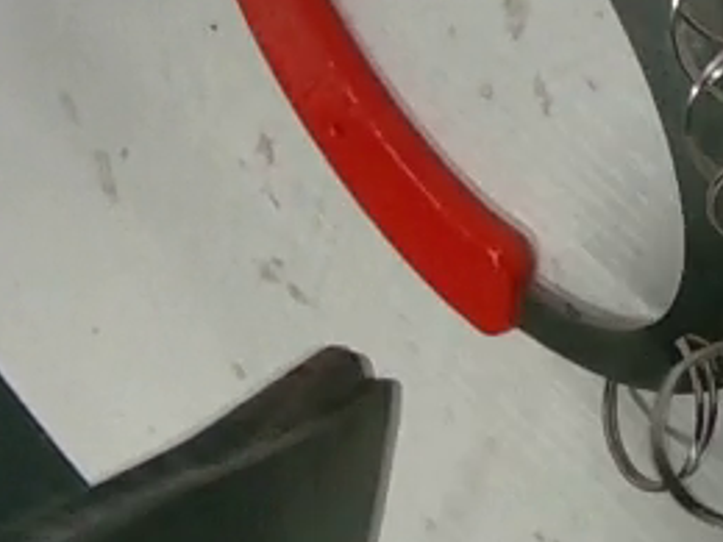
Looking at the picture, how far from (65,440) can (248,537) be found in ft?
0.857

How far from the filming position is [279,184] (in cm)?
22.4

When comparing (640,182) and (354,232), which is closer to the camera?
(640,182)

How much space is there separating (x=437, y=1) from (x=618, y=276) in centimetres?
4.7

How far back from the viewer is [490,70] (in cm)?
17.1

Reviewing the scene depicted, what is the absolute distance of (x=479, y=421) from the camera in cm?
20.3

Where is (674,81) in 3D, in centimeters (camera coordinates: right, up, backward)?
(3.9, 2.4, -14.6)

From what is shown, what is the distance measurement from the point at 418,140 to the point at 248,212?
0.056 meters

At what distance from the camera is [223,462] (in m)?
0.106

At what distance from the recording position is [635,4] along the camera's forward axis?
0.480ft

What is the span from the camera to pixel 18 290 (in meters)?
0.336

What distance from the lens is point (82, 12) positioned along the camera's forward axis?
25.7cm

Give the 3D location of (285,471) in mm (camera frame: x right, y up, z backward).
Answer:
(-6, -17, -107)

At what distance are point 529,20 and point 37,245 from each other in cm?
18.5

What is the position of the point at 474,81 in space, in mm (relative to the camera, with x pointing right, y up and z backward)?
(17, 27, -175)

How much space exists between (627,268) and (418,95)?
0.144 ft

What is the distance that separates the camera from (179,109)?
0.241 meters

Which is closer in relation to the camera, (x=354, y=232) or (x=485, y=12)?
(x=485, y=12)

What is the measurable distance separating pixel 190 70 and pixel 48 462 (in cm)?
16.6

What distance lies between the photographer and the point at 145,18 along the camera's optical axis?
0.780 feet
